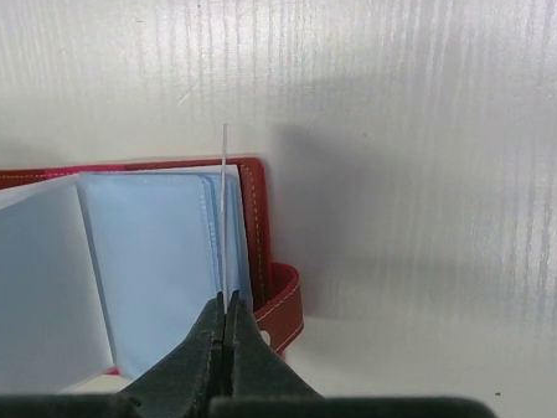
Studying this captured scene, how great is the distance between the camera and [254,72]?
0.175 metres

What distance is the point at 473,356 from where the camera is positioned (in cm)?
17.5

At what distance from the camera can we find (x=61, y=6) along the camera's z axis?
7.57 inches

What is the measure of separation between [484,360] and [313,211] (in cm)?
8.1

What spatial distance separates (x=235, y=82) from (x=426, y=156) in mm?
71

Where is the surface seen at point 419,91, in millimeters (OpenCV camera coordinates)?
(44, -37, 159)

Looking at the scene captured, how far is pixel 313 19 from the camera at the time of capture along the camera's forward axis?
0.539 ft

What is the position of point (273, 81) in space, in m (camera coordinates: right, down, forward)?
(-0.002, -0.044, 0.173)

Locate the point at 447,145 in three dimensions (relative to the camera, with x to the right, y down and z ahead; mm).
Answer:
(54, -20, 161)

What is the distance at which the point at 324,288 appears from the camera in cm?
18.7

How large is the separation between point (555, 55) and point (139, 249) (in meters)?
0.157

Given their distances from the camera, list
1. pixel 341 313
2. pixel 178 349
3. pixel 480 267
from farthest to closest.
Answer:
pixel 341 313 > pixel 480 267 > pixel 178 349

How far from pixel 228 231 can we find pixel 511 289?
10.0 cm

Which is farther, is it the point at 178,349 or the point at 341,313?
the point at 341,313

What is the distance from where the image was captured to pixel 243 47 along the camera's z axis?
6.83 inches

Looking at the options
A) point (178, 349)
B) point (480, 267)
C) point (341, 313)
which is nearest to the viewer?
point (178, 349)

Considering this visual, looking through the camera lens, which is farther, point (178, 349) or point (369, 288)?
point (369, 288)

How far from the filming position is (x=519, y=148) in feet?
0.507

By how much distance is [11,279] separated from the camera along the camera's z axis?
0.587 feet

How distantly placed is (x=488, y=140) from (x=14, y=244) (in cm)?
17.1

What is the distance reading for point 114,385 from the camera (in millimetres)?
237

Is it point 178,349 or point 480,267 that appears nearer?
point 178,349

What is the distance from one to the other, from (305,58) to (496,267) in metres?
0.094
